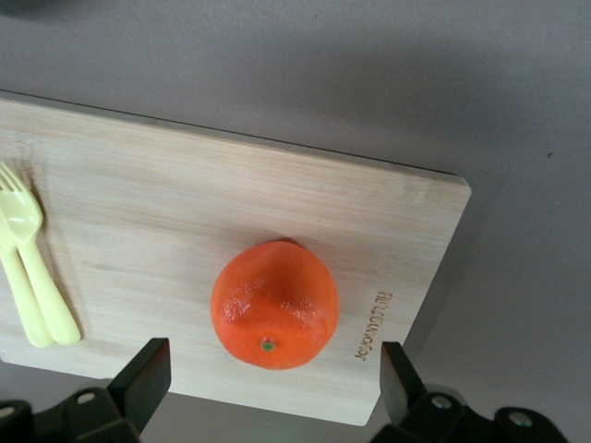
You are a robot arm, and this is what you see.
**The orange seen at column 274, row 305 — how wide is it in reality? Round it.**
Approximately 7 centimetres

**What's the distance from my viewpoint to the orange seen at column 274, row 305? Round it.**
Approximately 19 centimetres

